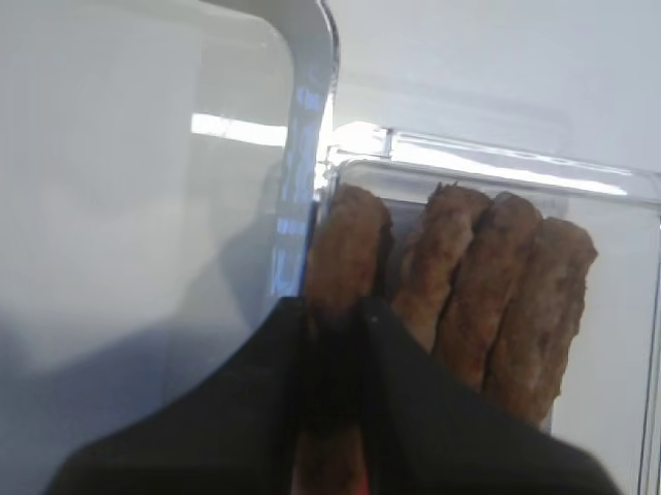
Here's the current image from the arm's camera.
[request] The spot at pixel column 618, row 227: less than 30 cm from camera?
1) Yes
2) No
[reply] 1)
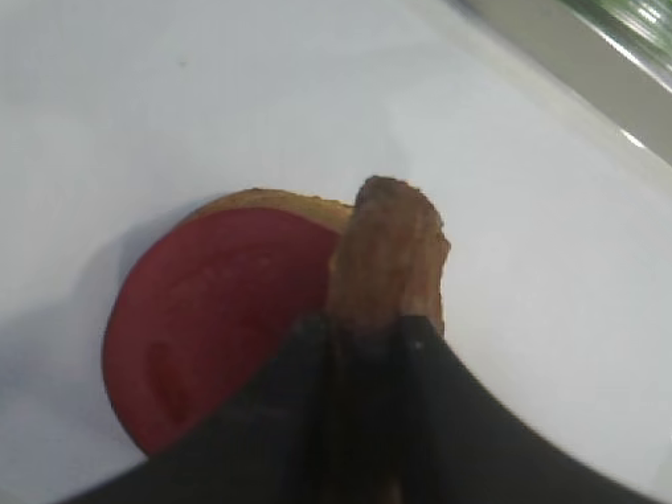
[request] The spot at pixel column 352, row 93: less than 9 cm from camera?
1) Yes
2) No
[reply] 2)
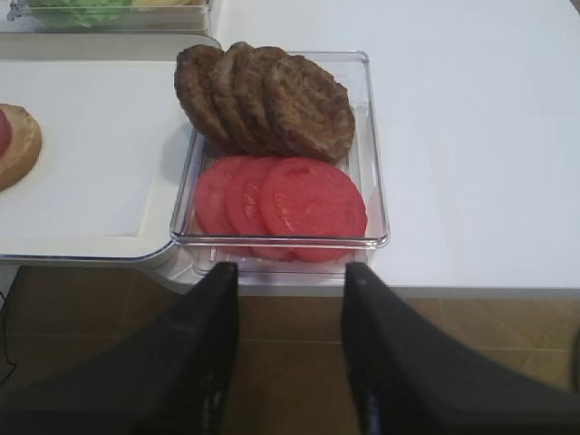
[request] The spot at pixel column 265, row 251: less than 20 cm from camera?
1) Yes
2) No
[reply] 2)
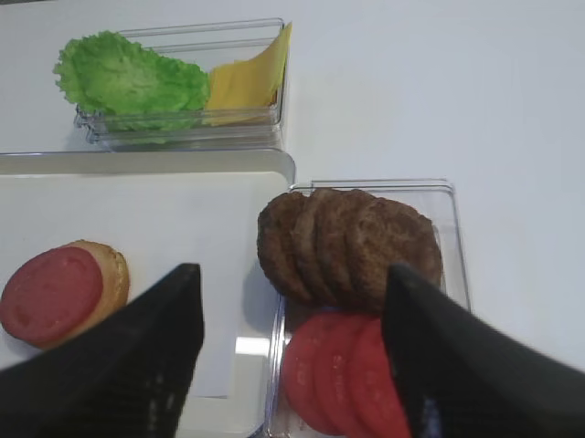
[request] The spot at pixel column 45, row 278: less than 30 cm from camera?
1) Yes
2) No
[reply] 2)
